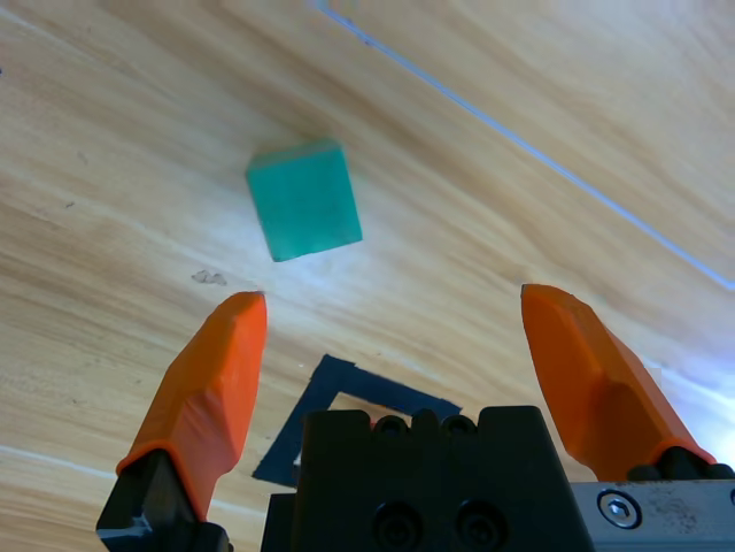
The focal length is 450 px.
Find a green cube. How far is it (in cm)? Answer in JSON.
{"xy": [300, 184], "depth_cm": 18.3}
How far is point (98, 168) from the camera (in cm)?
20.6
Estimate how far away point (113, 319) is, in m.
0.235
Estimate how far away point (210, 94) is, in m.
0.202
